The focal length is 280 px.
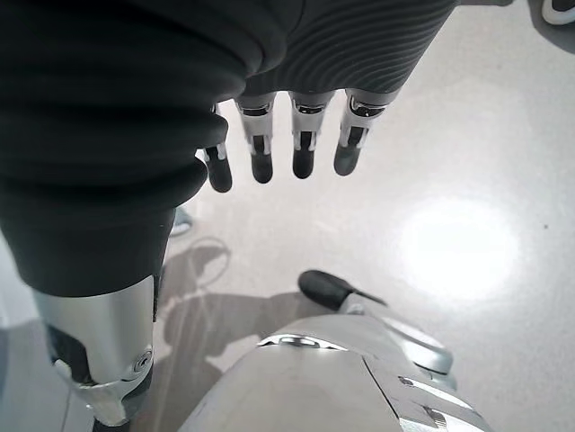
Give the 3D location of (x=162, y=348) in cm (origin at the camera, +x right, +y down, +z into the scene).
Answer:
(-30.4, 33.0, 70.4)

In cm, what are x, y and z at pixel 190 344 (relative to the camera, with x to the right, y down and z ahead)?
(-23.1, 31.5, 69.5)

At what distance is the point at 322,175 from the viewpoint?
682mm

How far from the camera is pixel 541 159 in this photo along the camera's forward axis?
0.590 m

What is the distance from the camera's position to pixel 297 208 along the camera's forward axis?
0.683m

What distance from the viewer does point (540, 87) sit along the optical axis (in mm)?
609

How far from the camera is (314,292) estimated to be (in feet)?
2.071

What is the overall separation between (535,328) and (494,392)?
155 mm

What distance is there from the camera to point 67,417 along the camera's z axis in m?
0.495

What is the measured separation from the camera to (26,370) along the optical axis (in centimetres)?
41.0

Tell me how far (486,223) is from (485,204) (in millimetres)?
41

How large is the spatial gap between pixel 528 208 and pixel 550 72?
1.030 ft

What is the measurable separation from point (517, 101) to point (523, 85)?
4.0 centimetres

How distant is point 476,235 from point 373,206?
8.67 inches

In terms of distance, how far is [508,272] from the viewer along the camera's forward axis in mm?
575

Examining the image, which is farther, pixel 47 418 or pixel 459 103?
pixel 459 103

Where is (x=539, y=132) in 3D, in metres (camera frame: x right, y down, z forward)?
(0.556, -0.184, 0.598)

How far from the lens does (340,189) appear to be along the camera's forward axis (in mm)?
668

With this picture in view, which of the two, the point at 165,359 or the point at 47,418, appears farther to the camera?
the point at 165,359

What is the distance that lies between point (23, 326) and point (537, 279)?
0.907m
